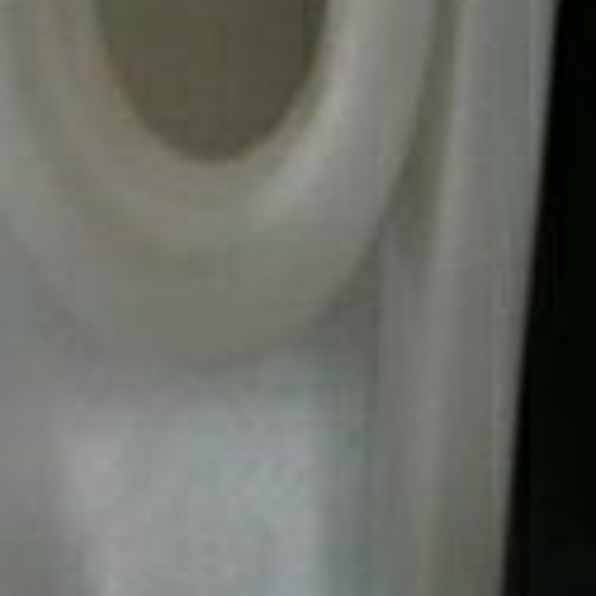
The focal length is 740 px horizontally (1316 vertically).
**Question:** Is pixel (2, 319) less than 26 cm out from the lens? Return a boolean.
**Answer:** true

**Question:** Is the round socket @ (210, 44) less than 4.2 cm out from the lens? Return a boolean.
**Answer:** false

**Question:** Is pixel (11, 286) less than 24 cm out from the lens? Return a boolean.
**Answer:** true

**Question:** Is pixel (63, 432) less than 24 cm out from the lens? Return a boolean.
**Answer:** true

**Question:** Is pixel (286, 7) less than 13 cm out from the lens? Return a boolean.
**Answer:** true

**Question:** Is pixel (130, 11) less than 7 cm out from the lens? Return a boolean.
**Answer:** false

